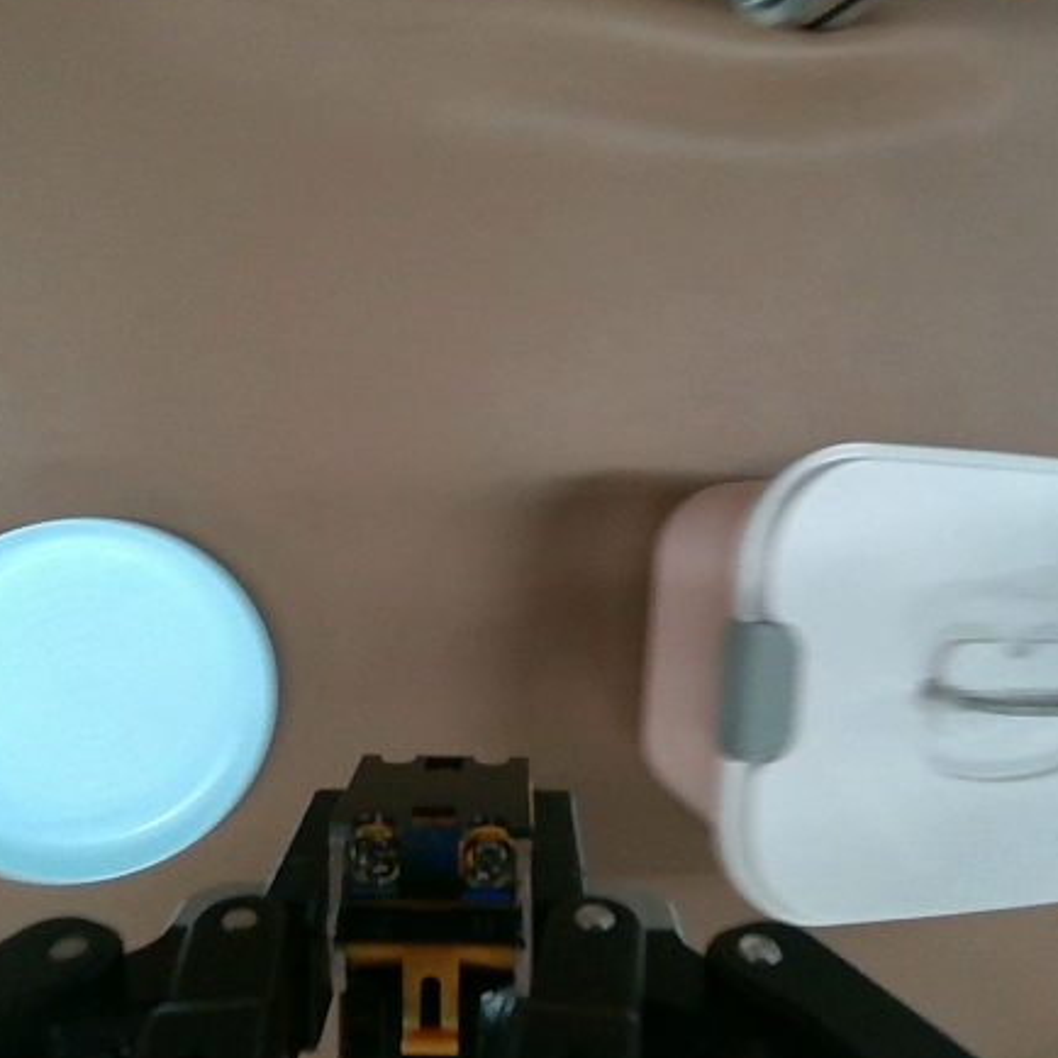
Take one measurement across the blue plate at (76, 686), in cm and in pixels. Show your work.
Real size: about 18.5 cm
Edge pixels: (71, 520), (71, 881)
Size in the image = 881 - 520 = 361 px
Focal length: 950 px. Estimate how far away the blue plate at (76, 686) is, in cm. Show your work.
Distance from the camera = focal length * real size / size in the image = 950 * 18.5 / 361 = 48.7 cm
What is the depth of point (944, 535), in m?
0.461
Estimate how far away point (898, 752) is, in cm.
46.0
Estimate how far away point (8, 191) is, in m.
0.464
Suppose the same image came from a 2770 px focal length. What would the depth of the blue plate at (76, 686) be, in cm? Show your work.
Distance from the camera = focal length * real size / size in the image = 2770 * 18.5 / 361 = 142.0 cm
